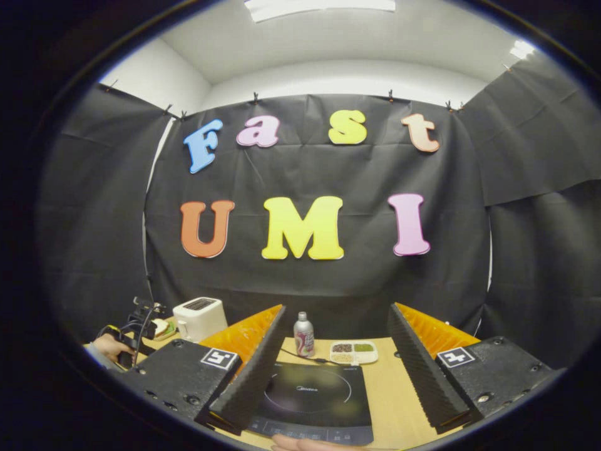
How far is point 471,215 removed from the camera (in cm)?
69.7

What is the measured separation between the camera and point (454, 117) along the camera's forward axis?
2.556 feet

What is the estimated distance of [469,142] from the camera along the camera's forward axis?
2.376 feet

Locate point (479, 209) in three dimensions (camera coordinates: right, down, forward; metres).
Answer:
(0.850, -0.097, 0.681)

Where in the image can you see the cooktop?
(314, 394)

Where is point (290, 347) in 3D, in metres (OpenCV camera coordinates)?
(-0.060, 0.510, 0.620)

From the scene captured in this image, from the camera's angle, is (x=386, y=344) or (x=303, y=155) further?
(x=303, y=155)

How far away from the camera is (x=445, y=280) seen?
0.707 m

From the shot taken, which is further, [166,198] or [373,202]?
[166,198]

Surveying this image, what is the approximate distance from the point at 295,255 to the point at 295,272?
87 millimetres

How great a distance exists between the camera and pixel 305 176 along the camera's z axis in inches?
36.61

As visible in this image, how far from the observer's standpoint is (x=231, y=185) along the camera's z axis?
0.975 m

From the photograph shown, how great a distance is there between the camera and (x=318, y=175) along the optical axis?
0.920 m

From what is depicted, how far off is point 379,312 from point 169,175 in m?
1.468

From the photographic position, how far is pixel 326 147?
3.066 ft

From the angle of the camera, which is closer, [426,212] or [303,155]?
[426,212]

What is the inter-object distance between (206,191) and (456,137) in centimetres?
141.5

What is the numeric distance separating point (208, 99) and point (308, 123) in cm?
171.6
